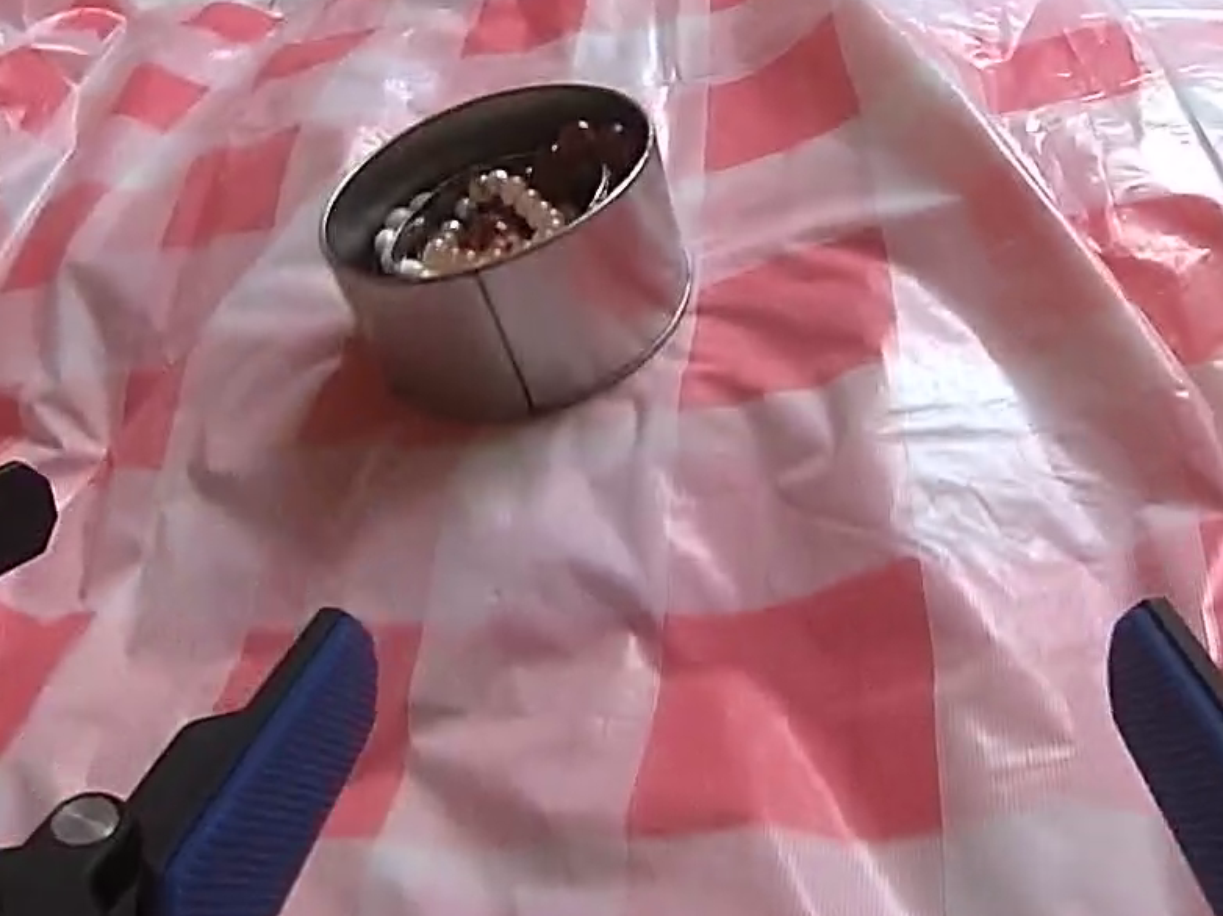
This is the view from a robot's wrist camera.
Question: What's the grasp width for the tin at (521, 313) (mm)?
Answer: about 91 millimeters

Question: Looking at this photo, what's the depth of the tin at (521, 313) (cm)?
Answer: about 23.1 centimeters

